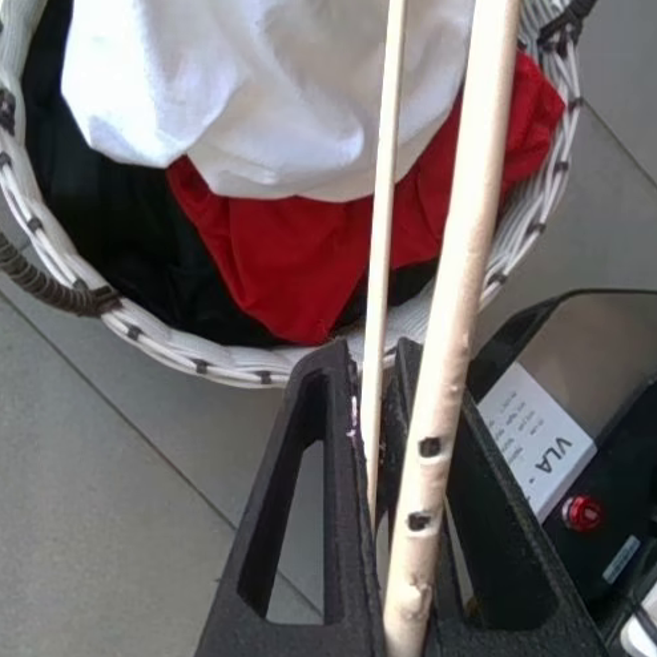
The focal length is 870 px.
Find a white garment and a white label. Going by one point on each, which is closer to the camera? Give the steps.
White garment: at (224, 109), depth ≈ 45.9 cm
White label: at (543, 442), depth ≈ 66.5 cm
Compare the depths: 45.9 < 66.5
Answer: white garment
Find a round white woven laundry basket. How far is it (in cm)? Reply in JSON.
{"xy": [76, 291], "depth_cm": 47.2}
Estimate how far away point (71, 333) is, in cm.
82.4
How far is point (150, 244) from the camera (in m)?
0.562
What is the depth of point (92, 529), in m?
0.818
